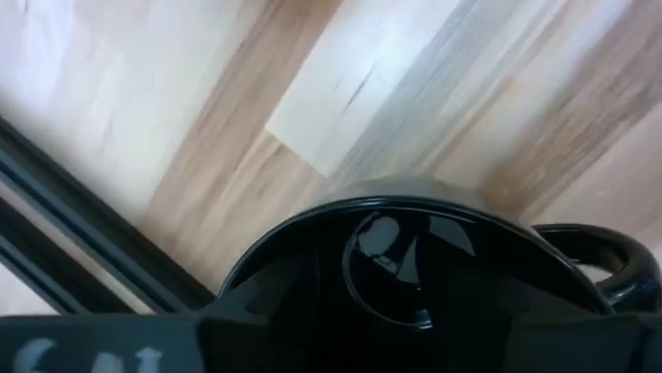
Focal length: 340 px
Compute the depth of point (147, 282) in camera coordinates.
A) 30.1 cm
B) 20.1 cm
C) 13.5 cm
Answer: B)
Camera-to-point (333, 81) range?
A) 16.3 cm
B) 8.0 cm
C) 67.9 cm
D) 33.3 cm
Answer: A)
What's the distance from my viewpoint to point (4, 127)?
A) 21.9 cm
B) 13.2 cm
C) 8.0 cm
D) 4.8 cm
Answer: A)
